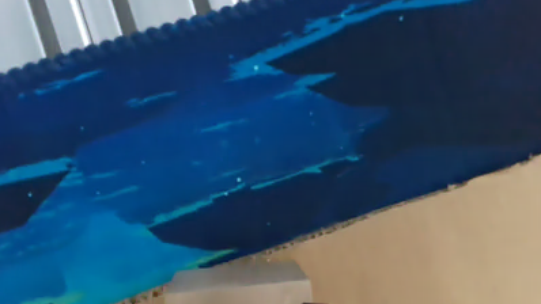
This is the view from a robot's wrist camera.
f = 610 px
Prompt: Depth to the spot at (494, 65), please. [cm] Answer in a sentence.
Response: From the viewpoint of this photo, the spot at (494, 65) is 33.2 cm away.

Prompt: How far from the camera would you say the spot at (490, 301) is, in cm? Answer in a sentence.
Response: The estimated depth of the spot at (490, 301) from the camera is 32.9 cm.

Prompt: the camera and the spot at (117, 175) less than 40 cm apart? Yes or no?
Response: yes

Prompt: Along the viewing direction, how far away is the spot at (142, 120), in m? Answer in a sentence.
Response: The depth of the spot at (142, 120) is 0.316 m.

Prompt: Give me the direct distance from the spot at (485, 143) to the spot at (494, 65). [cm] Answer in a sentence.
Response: Measured in 3D, the distance from the spot at (485, 143) to the spot at (494, 65) is 4.1 cm.

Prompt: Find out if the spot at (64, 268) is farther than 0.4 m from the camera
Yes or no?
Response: no

